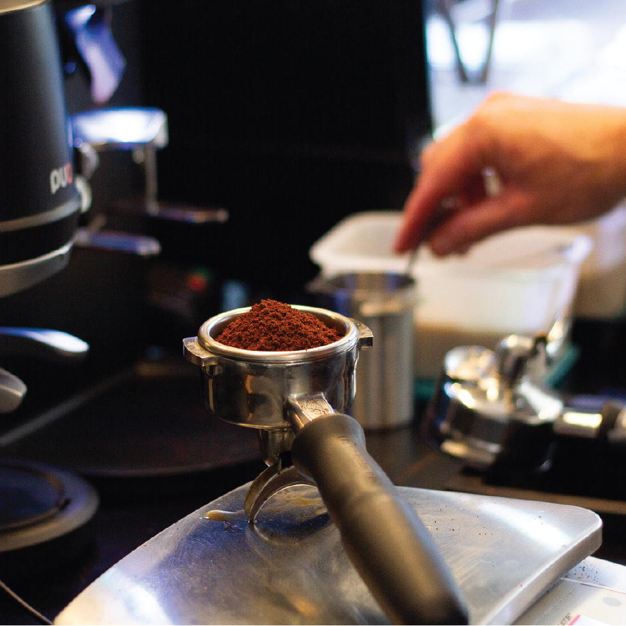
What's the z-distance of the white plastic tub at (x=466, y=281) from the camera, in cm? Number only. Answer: 95
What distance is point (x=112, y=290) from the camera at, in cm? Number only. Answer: 93
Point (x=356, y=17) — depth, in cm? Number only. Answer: 106
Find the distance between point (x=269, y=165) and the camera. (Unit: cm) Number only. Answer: 115
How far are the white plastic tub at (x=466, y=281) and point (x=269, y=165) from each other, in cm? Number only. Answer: 26
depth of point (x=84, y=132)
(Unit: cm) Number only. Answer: 82
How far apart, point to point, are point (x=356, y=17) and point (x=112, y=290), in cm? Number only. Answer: 29
